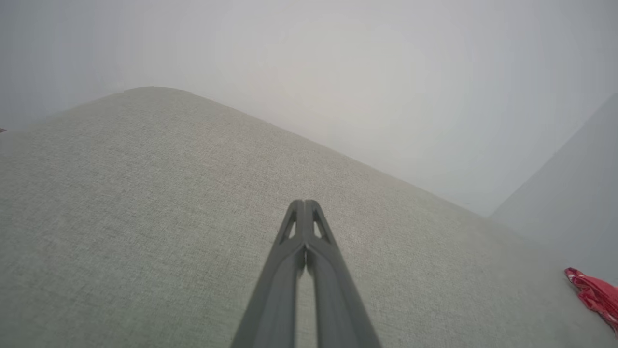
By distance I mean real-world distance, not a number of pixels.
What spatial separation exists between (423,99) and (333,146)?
0.881 feet

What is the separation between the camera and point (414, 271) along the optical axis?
0.272 metres

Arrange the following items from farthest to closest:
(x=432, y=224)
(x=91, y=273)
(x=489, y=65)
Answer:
(x=489, y=65)
(x=432, y=224)
(x=91, y=273)

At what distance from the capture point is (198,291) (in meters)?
0.179

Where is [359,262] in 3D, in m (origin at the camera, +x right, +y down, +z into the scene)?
(0.055, 0.105, 0.253)

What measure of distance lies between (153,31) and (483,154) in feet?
3.178

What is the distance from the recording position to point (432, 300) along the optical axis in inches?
9.85

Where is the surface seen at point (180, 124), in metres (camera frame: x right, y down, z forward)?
(-0.193, -0.061, 0.353)

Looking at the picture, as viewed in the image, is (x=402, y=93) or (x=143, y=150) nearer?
(x=143, y=150)

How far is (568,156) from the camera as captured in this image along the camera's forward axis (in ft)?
2.140

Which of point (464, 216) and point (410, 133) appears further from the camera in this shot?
point (410, 133)

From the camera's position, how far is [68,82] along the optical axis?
0.685 meters

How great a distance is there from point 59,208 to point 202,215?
11.2cm

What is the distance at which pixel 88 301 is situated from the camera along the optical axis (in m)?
0.148

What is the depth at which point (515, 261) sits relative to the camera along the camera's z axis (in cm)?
37.7

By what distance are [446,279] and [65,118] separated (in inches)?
20.12

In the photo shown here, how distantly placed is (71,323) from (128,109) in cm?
30.1

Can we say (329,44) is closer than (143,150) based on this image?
No

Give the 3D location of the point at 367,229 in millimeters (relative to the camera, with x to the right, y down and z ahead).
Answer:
(75, 82, 299)

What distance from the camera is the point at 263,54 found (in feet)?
1.959

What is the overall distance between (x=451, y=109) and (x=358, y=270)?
56.2 centimetres

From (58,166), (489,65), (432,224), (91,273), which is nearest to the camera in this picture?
(91,273)

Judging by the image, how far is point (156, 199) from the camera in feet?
0.740
